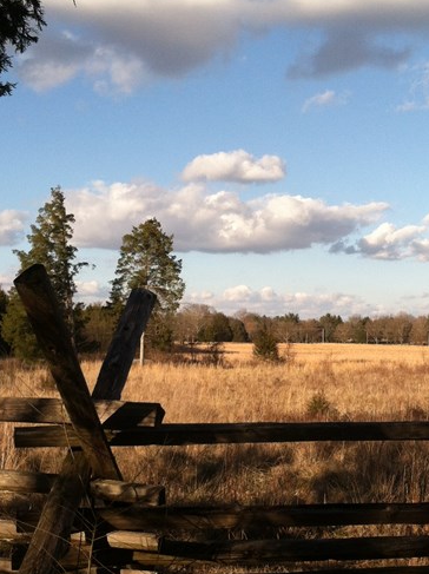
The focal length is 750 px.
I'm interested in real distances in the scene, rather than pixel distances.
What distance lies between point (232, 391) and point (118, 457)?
8887mm

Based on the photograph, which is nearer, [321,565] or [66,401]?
[66,401]

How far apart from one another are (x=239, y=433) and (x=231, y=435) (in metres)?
0.04

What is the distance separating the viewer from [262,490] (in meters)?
8.31

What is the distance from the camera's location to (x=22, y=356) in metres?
31.0

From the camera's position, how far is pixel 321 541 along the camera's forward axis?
3738mm

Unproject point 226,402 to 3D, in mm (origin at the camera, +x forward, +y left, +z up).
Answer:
(14997, -249, -2325)

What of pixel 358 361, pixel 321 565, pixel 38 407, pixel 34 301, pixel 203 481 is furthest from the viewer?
pixel 358 361

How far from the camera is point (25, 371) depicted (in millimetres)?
23856

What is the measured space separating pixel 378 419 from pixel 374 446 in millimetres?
3437

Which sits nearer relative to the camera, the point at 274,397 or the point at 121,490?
the point at 121,490

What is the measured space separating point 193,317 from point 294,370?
31.6 meters

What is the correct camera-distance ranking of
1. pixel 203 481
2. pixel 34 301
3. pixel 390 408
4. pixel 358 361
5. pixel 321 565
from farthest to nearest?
pixel 358 361 > pixel 390 408 > pixel 203 481 > pixel 321 565 > pixel 34 301

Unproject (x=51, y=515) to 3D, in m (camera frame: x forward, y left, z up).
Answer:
(3.10, 0.68, -0.95)

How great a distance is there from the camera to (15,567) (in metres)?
3.43

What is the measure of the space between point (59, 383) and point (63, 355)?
146 millimetres

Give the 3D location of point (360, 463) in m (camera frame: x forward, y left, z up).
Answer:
(9.09, -1.78, -2.17)

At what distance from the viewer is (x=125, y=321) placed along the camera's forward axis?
3727 mm

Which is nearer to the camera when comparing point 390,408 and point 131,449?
point 131,449

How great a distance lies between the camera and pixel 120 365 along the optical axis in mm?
3671

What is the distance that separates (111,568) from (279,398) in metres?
13.2

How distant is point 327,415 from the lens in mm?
13726

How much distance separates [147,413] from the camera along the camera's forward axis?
3.35 m
